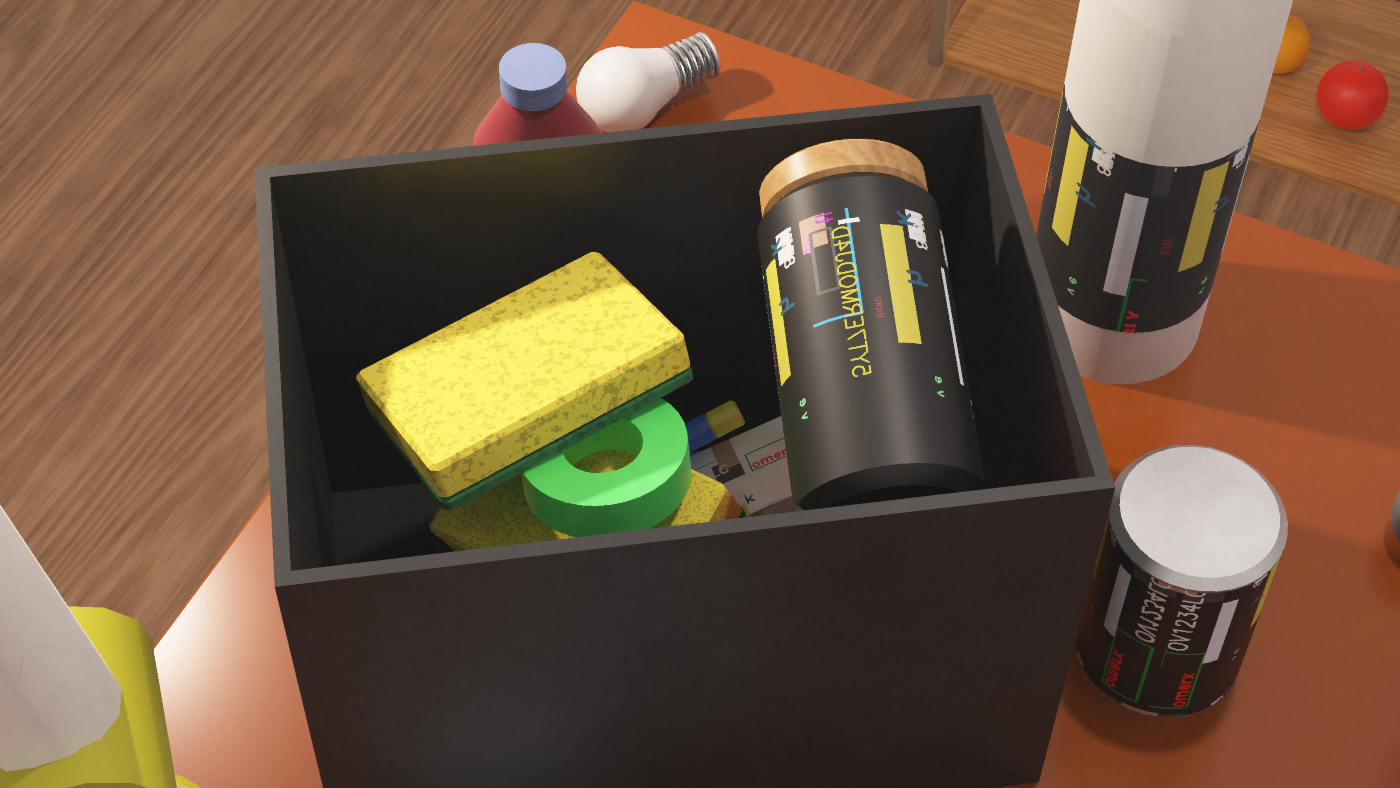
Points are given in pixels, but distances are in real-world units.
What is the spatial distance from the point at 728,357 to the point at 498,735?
0.757 feet

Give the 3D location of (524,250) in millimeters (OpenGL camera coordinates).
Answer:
(-74, 60, -993)

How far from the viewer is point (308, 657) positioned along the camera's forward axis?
0.857 metres

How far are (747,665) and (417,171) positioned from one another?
0.237 m

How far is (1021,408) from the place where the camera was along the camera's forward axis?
953mm

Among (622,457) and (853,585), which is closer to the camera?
(853,585)

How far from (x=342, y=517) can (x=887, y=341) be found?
1.101 feet

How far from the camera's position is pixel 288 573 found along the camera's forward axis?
822 mm

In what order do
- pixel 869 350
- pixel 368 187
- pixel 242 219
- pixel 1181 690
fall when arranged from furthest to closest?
pixel 242 219 > pixel 1181 690 > pixel 368 187 > pixel 869 350

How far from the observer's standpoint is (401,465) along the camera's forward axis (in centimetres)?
109.9

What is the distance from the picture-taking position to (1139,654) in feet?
3.299

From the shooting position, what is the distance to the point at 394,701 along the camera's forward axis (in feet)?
2.921

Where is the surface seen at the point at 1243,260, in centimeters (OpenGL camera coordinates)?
(27.8, 6.8, -120.6)

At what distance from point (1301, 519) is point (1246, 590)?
0.158 m

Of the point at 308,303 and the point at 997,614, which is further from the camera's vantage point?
the point at 308,303

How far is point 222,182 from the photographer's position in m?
2.488

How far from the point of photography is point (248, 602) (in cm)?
107.4
